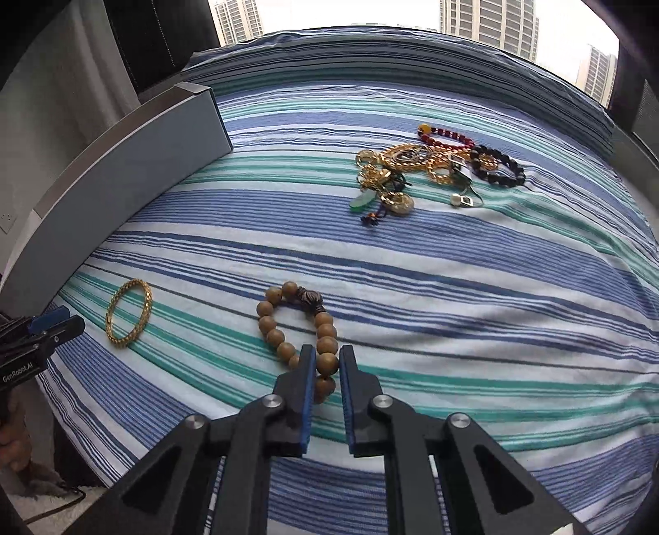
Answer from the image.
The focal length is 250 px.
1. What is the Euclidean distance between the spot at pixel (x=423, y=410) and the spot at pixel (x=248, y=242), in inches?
The spot at pixel (x=423, y=410) and the spot at pixel (x=248, y=242) are 6.9 inches apart.
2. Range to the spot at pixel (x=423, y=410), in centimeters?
Measured from the camera, the spot at pixel (x=423, y=410) is 12.2 centimeters away.
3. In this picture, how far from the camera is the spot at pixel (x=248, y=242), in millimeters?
The spot at pixel (x=248, y=242) lies at roughly 198 millimeters from the camera.
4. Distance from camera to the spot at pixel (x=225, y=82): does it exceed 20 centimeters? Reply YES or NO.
YES
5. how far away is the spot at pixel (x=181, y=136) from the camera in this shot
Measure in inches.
From the viewpoint of this photo, the spot at pixel (x=181, y=136) is 8.8 inches away.
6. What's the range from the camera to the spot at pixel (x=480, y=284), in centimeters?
The spot at pixel (x=480, y=284) is at a depth of 15.6 centimeters.
